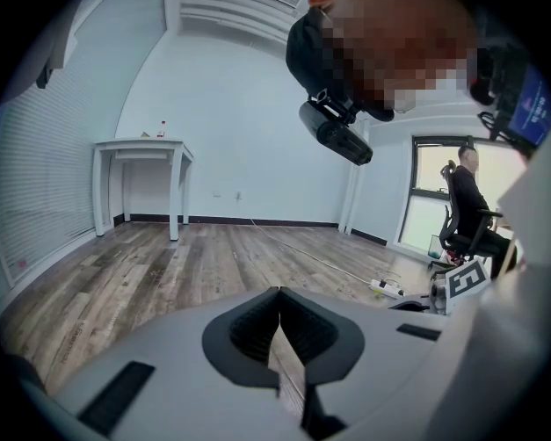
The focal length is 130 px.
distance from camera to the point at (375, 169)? The depth is 1.769 m.
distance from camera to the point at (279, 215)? The depth is 1.897 m.
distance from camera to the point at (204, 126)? The depth is 1.202 m.
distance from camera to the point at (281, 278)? The depth is 0.688 m.
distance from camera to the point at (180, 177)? The depth is 1.235 m.
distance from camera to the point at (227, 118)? The depth is 1.278 m.
